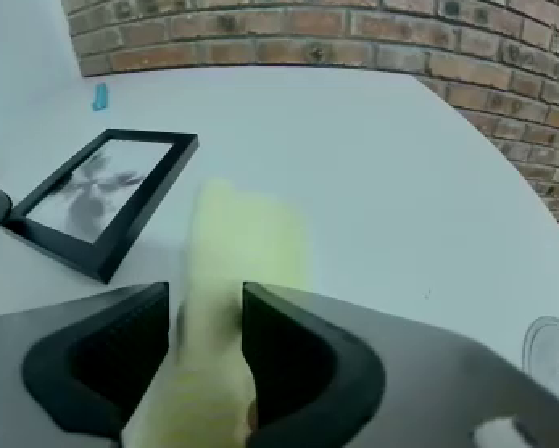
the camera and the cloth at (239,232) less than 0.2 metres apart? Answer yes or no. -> Yes.
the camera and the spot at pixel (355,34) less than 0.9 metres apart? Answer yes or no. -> Yes.
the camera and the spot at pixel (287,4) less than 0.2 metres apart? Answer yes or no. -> No.
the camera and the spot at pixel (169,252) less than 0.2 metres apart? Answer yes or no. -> Yes.
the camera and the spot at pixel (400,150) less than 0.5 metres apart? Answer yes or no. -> Yes.
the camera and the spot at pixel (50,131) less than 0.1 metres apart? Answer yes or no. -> No.
